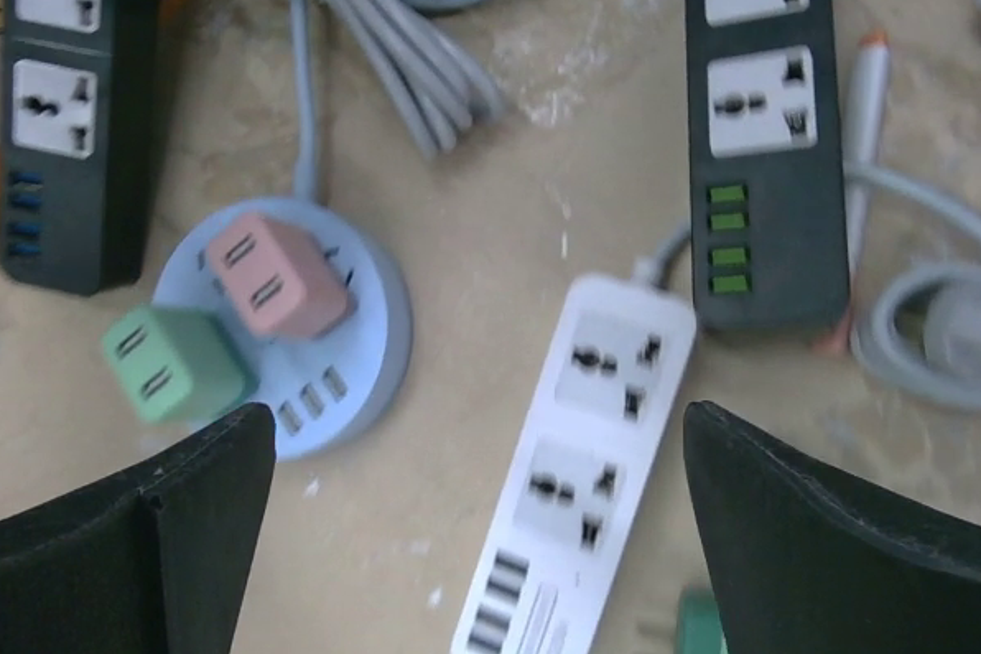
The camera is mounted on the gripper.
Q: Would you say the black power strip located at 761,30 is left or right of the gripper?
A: Right.
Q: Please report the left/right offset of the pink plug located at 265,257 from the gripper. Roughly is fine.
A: Left: 0.07 m.
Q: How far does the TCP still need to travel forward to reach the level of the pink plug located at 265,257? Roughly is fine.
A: 0.09 m.
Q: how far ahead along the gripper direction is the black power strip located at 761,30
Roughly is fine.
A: 0.16 m.
